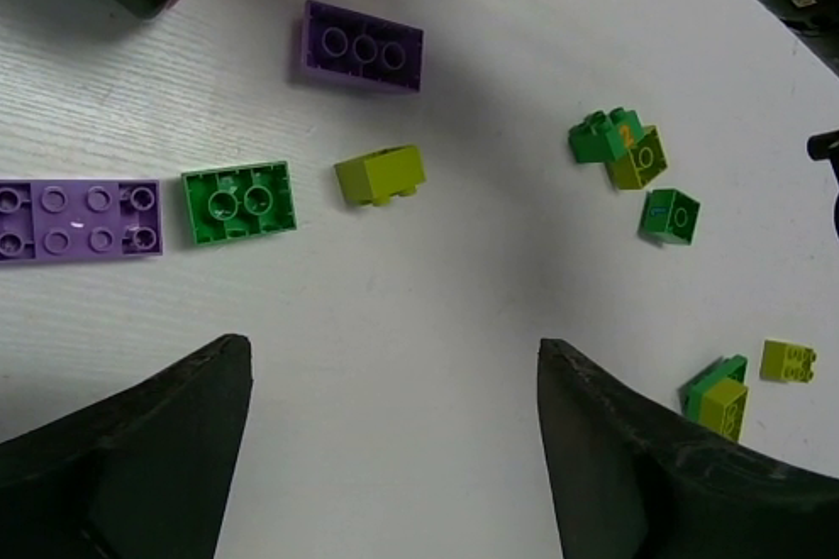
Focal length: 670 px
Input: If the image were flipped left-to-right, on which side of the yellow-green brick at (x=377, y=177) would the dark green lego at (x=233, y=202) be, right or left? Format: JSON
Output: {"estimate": "right"}
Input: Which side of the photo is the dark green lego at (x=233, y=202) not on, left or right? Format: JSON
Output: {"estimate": "right"}
